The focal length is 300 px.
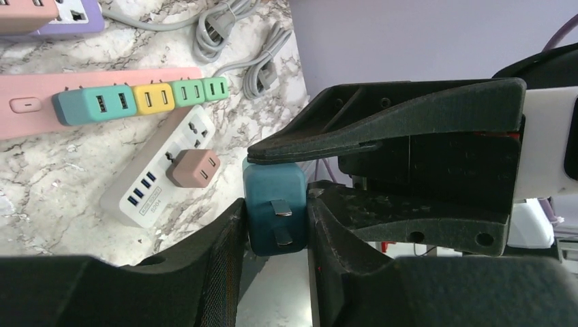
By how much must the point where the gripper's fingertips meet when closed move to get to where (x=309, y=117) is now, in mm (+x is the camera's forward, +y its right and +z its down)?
(22, 18, -47)

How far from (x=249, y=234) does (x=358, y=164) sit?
9.4 centimetres

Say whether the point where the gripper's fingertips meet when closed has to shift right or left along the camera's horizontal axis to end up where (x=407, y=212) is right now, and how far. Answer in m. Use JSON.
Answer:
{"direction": "right", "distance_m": 0.069}

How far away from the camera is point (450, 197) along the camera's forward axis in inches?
6.38

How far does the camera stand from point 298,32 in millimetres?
705

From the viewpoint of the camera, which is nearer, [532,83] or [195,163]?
[532,83]

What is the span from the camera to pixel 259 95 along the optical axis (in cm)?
50.4

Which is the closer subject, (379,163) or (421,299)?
(421,299)

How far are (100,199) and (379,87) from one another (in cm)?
28.3

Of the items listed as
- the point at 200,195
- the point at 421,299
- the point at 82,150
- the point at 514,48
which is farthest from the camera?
the point at 514,48

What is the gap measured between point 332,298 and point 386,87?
12.1 centimetres

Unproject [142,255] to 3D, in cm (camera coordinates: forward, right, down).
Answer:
(33.7, -17.1, 10.2)

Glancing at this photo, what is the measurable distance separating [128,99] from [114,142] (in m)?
0.087

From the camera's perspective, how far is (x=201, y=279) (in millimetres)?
69

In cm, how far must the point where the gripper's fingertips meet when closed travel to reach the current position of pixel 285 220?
2.0

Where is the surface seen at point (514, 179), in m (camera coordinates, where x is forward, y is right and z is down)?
(0.141, 0.107, 0.006)

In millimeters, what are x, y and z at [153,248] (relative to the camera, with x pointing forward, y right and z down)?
(350, -165, 98)

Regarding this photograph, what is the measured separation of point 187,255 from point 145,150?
0.938 feet

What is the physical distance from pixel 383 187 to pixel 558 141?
8.9 cm

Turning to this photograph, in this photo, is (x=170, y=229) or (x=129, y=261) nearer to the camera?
(x=129, y=261)

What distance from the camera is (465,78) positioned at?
608 mm

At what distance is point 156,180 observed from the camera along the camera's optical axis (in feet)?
1.038

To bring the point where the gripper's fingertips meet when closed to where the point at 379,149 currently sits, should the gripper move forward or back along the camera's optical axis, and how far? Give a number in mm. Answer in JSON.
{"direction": "forward", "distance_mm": 32}

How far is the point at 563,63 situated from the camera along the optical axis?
0.181 meters

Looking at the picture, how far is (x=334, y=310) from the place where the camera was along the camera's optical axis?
0.234ft

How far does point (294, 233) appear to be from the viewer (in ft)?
0.435

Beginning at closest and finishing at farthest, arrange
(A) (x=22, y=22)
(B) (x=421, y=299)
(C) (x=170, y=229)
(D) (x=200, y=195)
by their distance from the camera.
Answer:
(B) (x=421, y=299) < (A) (x=22, y=22) < (C) (x=170, y=229) < (D) (x=200, y=195)
